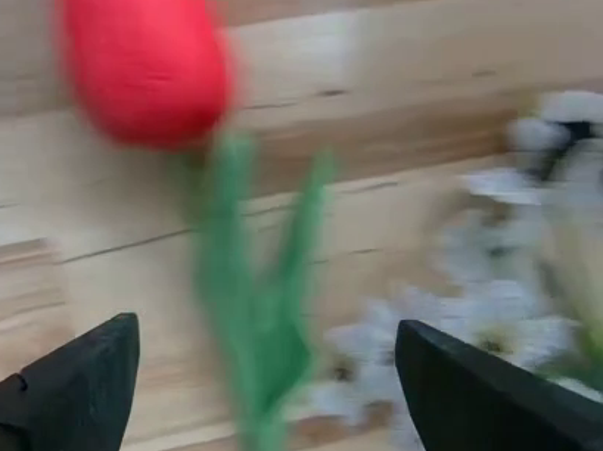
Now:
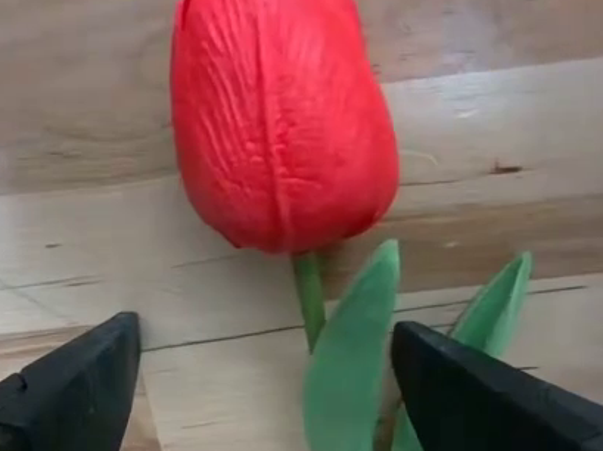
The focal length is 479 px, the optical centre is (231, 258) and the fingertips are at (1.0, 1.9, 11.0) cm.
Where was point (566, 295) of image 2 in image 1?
[372, 193]
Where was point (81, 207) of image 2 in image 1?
out of view
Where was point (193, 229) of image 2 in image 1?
[88, 154]
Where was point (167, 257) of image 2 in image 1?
[69, 179]
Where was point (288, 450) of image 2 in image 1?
[187, 340]
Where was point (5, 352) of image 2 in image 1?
out of view
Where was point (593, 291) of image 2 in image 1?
[392, 188]
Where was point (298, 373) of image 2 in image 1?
[189, 271]
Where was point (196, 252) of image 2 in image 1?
[92, 174]
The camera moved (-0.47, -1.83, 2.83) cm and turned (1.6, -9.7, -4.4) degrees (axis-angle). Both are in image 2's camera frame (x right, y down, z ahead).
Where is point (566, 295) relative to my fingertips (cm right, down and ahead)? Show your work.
Match in image 1: (372, 193)
Lens distortion: small
Without the rotation = (372, 193) rotated by (-1.6, 9.7, 4.4) degrees = (469, 218)
Shift in x = 469 - 566 = -97 px
Pixels from centre = 469 - 231 = 238 px
Depth = (focal length * move right - pixels from centre * move ahead) / shift = (479 * (-0.47) - 238 * 2.83) / (-97) = (-225.13 - 673.54) / (-97) = -898.67 / (-97) = 9.3 cm
Right of the camera = (x - centre x) * depth / focal length = (566 - 231) * 9.3 / 479 = 6.5 cm
Down from the camera = (y - centre y) * depth / focal length = (295 - 258) * 9.3 / 479 = 0.7 cm
From the fingertips = (right, down, depth) - fingertips = (6.5, 0.7, 9.3) - (1.0, 1.9, 11.0) = (5.5, -1.2, -1.7) cm
If I closed now, would that point be between the fingertips? no
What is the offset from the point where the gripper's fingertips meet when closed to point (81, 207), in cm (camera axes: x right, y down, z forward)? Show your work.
Match in image 1: out of view, so can't triangulate
Estimated depth ≈ 9.2 cm
Right of the camera = (x - centre x) * depth / focal length = (81 - 231) * 9.2 / 479 = -2.9 cm
Down from the camera = (y - centre y) * depth / focal length = (207 - 258) * 9.2 / 479 = -1.0 cm
From the fingertips = (right, down, depth) - fingertips = (-2.9, -1.0, 9.2) - (1.0, 1.9, 11.0) = (-3.9, -2.9, -1.8) cm
If I closed now, would that point be between the fingertips? no
